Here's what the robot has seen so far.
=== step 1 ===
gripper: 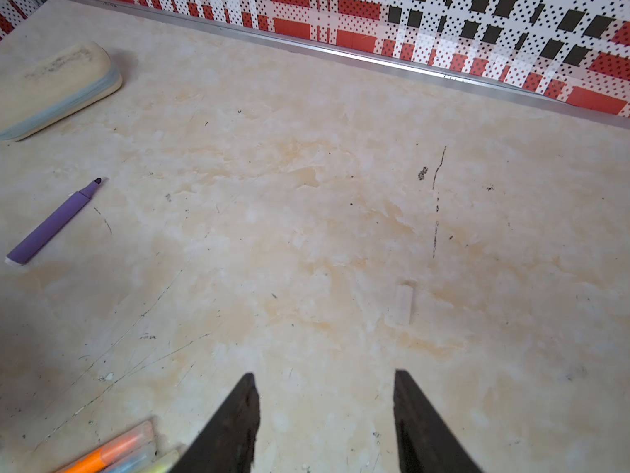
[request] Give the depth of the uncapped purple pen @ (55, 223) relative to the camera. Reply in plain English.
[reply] I'd estimate 33.5 centimetres.
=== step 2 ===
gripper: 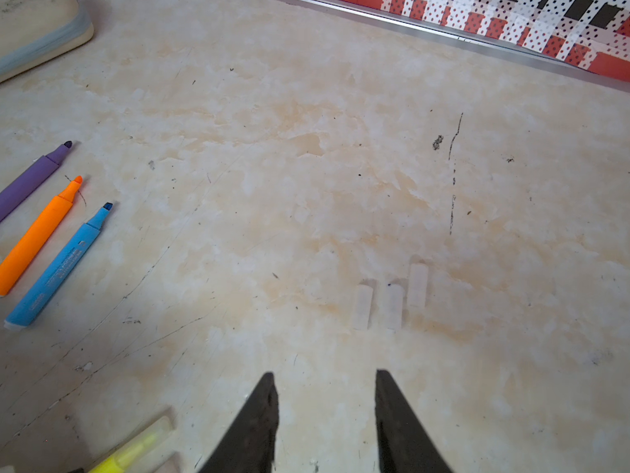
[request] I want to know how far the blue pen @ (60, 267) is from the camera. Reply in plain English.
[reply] I'd say 26.1 centimetres.
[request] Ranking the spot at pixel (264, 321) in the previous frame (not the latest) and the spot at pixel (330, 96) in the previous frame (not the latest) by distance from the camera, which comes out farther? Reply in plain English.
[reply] The spot at pixel (330, 96) in the previous frame (not the latest), it's more distant.
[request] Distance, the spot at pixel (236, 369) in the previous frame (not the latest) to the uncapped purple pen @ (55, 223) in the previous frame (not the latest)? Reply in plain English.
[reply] approx 26.9 centimetres
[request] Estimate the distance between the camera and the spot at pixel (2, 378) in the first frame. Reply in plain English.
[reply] Estimated at 28.5 centimetres.
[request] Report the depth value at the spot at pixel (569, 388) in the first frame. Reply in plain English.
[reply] Depth: 24.2 centimetres.
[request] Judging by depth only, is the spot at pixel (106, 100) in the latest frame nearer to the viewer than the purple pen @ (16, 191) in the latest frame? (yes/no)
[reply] No
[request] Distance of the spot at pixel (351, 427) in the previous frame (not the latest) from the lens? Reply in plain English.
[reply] 24.6 centimetres or so.
